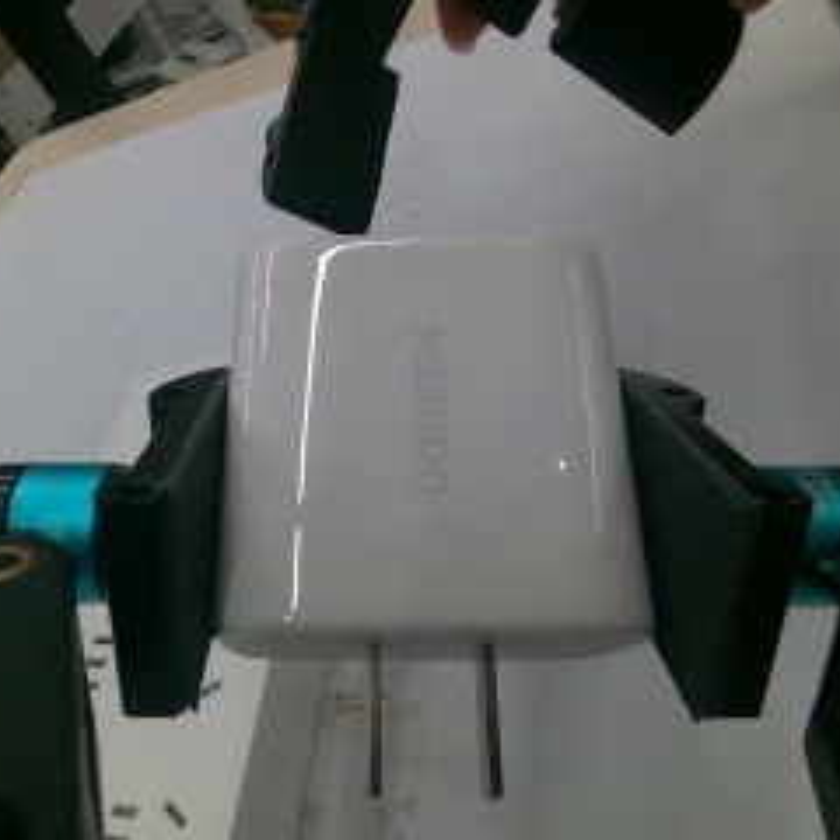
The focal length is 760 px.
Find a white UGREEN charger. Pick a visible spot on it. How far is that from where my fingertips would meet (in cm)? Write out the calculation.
Where the fingertips would meet: pixel (415, 470), depth ≈ 11.4 cm
White UGREEN charger: pixel (428, 516), depth ≈ 8.8 cm
Ahead = object depth − fingertip depth = 8.8 − 11.4 = -2.6 cm
Right of the fingertips ≈ -0.1 cm
Down from the fingertips ≈ 0.4 cm
Distance = √(ahead² + right² + down²) = √((-2.6)² + (-0.1)² + 0.4²) = 2.6 cm
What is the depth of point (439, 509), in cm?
8.8
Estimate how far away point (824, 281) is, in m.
0.223
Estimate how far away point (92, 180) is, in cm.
51.4
